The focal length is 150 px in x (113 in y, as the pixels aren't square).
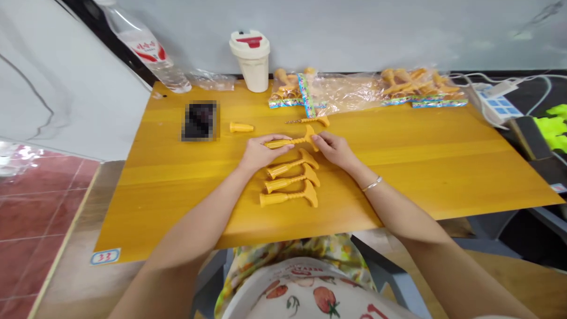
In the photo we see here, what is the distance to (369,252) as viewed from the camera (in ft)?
1.584

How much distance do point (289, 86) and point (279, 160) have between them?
10.59 inches

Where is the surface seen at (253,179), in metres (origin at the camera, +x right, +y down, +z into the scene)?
(-0.067, 0.059, 0.337)

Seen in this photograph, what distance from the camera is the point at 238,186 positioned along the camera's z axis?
289 millimetres

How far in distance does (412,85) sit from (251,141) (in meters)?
0.505

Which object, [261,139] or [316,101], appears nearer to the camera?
[261,139]

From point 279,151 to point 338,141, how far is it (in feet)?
0.387

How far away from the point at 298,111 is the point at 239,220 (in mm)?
396

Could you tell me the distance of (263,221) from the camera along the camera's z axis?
307 millimetres

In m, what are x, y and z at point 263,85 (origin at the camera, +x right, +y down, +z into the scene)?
(-0.056, -0.280, 0.425)

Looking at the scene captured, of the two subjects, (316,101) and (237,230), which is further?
(316,101)

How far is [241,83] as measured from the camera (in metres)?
0.459

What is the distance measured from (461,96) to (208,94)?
0.763 metres

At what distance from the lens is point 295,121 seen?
40.0 cm

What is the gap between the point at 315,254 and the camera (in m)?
0.414

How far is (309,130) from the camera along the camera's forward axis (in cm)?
30.2

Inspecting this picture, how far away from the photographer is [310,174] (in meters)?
0.331

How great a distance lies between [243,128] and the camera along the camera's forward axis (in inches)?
14.60

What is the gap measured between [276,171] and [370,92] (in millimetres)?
378

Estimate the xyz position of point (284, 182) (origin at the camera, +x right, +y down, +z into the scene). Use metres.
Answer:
(0.002, 0.064, 0.310)
